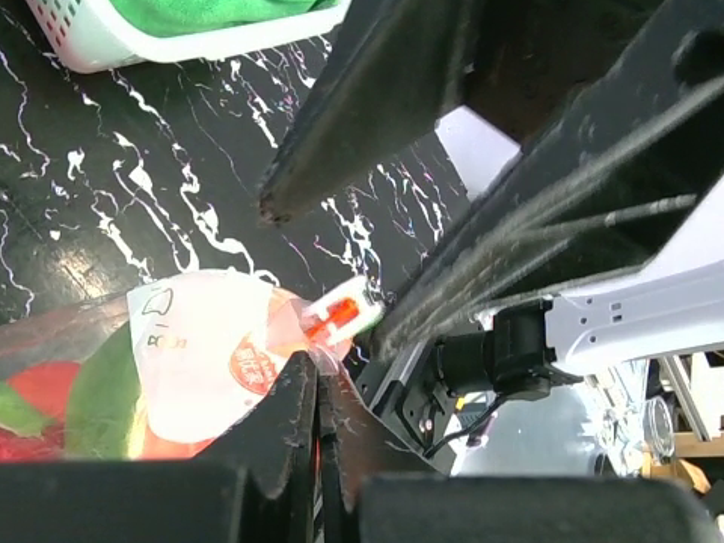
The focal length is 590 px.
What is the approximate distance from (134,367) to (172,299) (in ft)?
0.078

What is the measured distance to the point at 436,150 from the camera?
0.768 m

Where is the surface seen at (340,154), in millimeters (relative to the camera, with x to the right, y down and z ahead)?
(-6, -30, 152)

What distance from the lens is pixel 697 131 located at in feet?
0.415

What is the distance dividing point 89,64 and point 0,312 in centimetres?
16.8

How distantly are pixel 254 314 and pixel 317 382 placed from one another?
2.43 inches

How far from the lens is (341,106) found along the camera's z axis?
0.140 metres

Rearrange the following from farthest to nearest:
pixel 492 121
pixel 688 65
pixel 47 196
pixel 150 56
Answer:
1. pixel 47 196
2. pixel 150 56
3. pixel 492 121
4. pixel 688 65

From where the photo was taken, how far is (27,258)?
33.9 centimetres

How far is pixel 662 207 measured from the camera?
136 millimetres

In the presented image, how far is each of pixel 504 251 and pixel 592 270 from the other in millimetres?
39

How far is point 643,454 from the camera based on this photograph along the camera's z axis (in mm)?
1077

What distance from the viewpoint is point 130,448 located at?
152 millimetres

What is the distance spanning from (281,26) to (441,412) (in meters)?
0.398

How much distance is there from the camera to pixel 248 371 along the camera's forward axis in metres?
0.165

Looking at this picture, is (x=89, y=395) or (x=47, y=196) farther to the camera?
(x=47, y=196)

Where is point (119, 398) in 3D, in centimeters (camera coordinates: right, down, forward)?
(-6.8, 3.6, 16.1)

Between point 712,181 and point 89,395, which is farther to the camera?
point 89,395

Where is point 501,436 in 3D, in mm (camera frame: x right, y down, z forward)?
(168, 200, 716)

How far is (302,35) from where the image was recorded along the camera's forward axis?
0.428 m

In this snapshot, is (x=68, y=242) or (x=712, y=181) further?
(x=68, y=242)

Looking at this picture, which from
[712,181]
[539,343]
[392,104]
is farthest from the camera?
[539,343]

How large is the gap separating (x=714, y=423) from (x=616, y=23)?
1561mm
